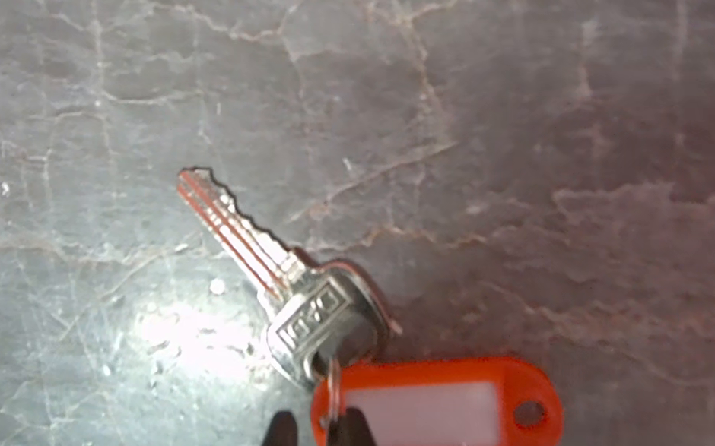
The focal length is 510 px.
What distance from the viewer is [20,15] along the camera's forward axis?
0.10 m

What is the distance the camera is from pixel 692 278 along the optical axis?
4.03 inches

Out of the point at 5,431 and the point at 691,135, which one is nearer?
the point at 691,135

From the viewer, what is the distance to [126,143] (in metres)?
0.10

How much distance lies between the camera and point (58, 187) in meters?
0.11

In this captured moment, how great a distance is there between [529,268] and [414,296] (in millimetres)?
23

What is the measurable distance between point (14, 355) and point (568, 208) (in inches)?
4.95

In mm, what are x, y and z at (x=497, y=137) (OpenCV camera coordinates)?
(26, -16, 99)

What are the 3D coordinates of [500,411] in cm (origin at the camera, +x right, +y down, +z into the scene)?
(2.7, 3.3, 10.7)

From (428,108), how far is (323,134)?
2.1 cm

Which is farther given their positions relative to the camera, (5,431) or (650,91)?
(5,431)

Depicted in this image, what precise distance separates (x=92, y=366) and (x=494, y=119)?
0.333ft

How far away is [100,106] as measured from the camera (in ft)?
0.34

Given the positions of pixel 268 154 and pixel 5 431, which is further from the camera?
pixel 5 431

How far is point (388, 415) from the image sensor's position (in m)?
0.11

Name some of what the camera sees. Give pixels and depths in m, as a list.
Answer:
- red-tagged key (312, 319): 0.110 m

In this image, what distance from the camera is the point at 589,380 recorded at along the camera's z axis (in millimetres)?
108

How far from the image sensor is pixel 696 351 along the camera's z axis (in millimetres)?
105
